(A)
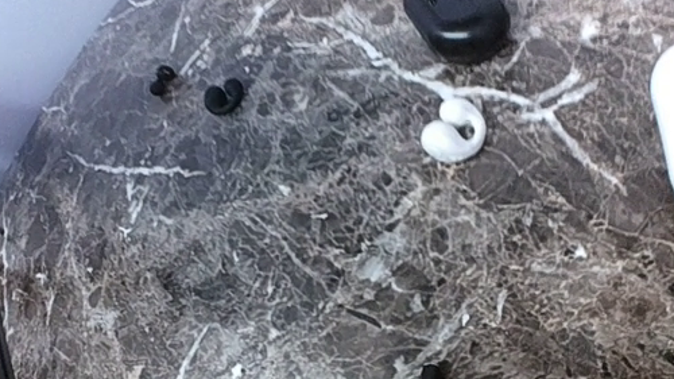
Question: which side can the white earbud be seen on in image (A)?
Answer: right

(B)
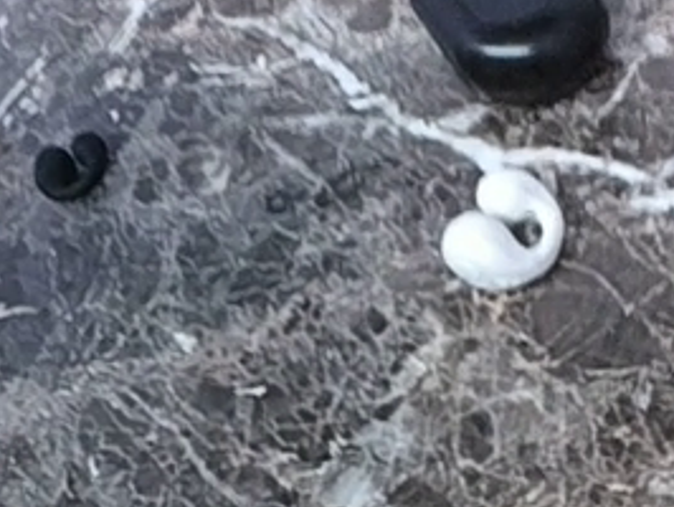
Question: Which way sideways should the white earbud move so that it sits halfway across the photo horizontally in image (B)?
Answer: left

